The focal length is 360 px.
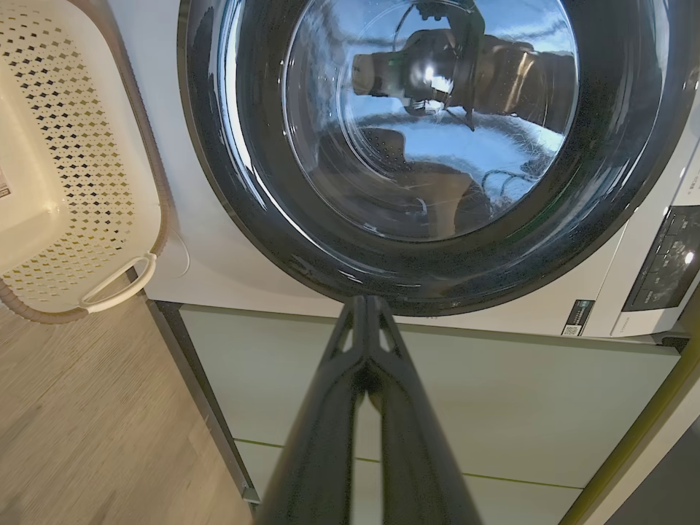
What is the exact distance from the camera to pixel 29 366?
0.460 m

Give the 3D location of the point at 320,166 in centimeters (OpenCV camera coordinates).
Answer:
(-3.6, -11.6, 43.2)

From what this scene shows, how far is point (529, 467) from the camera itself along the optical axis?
0.676 m

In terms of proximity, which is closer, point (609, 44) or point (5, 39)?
point (609, 44)

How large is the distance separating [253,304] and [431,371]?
305 millimetres

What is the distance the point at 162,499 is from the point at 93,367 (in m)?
0.375

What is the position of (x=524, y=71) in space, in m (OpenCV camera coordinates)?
(0.174, -0.191, 0.338)

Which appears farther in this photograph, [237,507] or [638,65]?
[237,507]

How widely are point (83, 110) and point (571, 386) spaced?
0.768m

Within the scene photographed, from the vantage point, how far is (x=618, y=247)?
395 millimetres

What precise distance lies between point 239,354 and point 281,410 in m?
0.169

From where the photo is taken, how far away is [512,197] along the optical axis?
399mm

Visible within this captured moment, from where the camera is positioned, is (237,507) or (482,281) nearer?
(482,281)

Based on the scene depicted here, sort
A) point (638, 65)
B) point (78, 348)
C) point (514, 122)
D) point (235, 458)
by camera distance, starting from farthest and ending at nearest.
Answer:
point (235, 458)
point (78, 348)
point (514, 122)
point (638, 65)

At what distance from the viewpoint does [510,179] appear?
39.1 cm

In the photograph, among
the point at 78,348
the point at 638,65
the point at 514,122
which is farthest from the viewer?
the point at 78,348

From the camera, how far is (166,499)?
0.756 metres

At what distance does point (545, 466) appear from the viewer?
66.2cm

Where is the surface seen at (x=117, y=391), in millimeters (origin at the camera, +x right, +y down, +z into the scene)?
(-392, 219, 610)

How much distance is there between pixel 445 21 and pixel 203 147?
287mm

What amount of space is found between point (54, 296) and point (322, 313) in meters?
0.325

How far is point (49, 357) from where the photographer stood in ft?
1.598

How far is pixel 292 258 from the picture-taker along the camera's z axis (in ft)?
1.484
